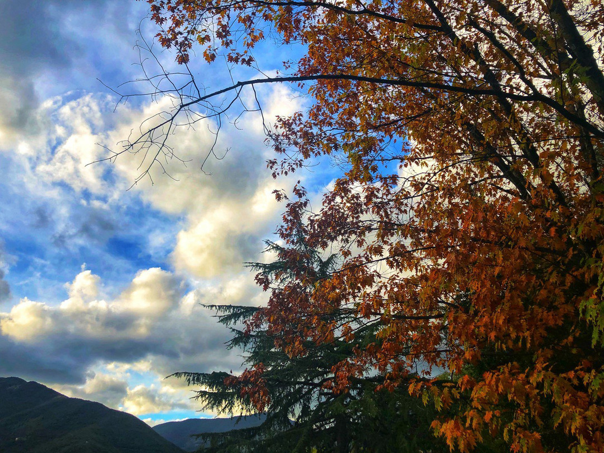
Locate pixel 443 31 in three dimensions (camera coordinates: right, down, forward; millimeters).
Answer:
(2331, -3197, 5936)

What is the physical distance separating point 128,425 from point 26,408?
12.7 m

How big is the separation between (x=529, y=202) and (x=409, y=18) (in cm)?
358

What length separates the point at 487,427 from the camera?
26.9ft

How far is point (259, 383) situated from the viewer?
11.3 m

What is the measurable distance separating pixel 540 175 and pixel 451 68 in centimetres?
279

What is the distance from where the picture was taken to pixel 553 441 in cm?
742

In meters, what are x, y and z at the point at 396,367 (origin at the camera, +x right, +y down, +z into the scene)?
(1.76, 2.63, 6.74)

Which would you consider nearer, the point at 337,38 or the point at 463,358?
the point at 463,358

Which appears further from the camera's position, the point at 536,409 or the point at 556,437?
the point at 556,437

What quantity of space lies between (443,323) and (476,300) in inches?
63.3

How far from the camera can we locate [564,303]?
6.01 metres

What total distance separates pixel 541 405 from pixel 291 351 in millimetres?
5411

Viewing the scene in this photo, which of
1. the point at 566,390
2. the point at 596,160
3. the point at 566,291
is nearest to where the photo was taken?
the point at 566,390

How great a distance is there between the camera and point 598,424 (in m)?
4.28

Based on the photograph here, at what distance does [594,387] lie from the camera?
13.9 ft

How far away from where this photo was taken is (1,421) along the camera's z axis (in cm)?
3856

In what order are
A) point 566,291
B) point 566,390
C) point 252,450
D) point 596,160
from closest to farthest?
point 566,390, point 596,160, point 566,291, point 252,450

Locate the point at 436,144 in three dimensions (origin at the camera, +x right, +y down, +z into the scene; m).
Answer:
(3.00, -1.82, 8.06)

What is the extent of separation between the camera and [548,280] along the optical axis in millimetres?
5913

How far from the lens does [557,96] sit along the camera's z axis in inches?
153

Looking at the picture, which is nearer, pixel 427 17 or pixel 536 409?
pixel 536 409

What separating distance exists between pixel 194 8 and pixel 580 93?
19.5ft
